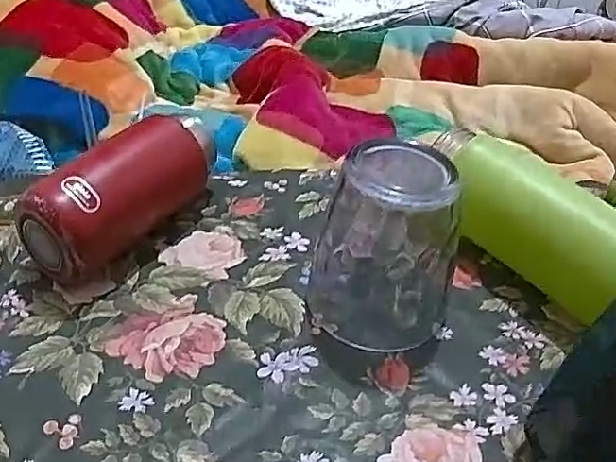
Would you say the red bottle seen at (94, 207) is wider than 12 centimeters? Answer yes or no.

No

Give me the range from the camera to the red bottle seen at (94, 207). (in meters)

0.286

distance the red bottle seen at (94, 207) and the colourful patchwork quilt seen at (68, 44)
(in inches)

18.6

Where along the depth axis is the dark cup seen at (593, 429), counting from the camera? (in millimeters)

174

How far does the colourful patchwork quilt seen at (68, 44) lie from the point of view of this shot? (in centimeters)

64.0

